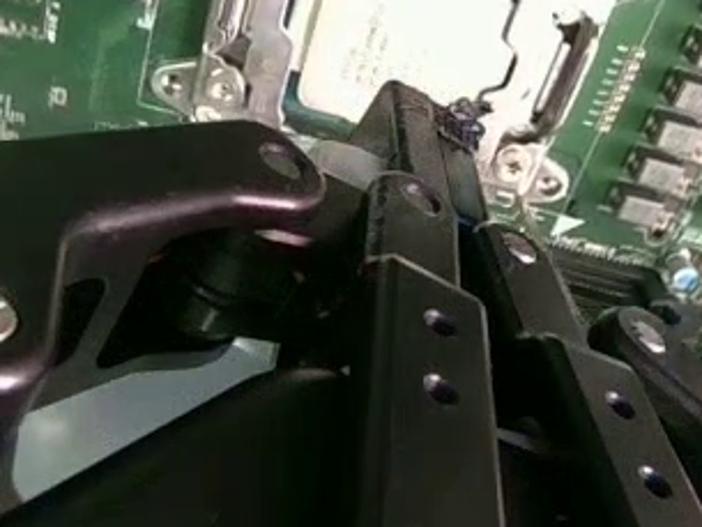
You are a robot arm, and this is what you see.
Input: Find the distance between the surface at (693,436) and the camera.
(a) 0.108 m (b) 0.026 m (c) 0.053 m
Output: (a)
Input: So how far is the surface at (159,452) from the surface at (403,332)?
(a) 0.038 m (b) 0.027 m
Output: (b)
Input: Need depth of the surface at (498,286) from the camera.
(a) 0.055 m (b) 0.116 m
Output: (b)
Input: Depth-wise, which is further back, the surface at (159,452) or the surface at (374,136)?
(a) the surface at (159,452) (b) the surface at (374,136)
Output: (b)
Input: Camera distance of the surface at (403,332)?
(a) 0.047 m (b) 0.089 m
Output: (b)
